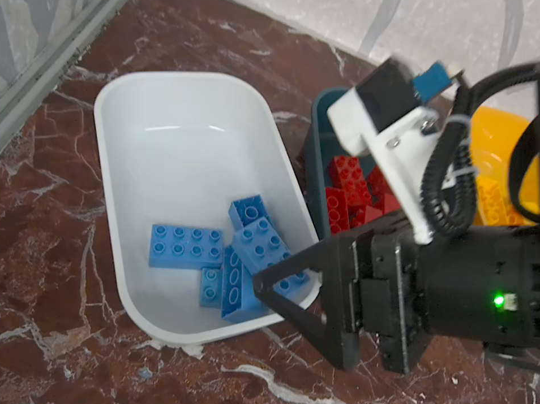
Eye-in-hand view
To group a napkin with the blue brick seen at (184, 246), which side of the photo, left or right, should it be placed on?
Left
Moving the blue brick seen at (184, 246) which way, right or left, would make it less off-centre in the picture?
Right
